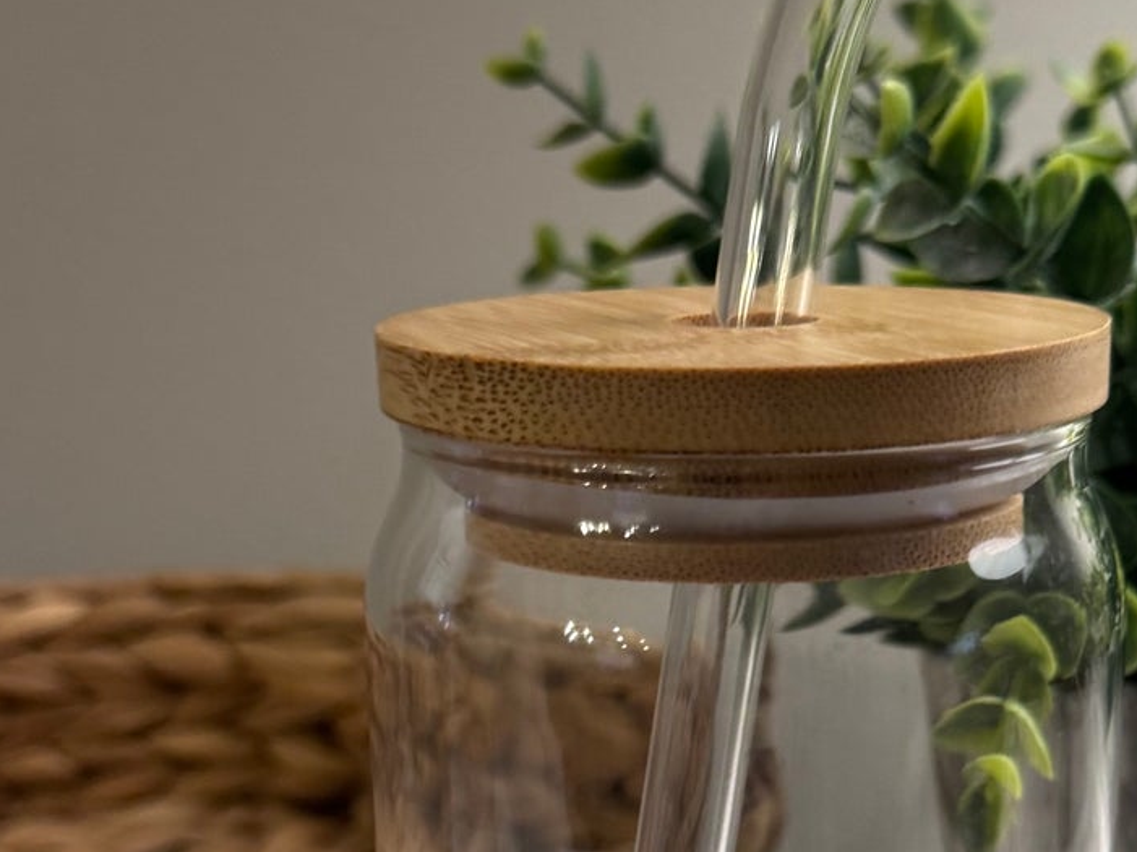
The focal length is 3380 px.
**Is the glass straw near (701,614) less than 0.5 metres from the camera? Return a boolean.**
true

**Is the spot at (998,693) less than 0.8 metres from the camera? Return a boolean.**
true

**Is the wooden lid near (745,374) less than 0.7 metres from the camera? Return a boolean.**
true

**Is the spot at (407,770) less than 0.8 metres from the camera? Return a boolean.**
true

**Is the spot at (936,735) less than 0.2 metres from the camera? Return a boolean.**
false

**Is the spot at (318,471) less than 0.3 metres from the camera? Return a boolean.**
false

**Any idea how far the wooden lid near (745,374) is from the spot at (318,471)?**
Approximately 0.277 metres.

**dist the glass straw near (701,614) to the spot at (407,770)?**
roughly 0.043 metres

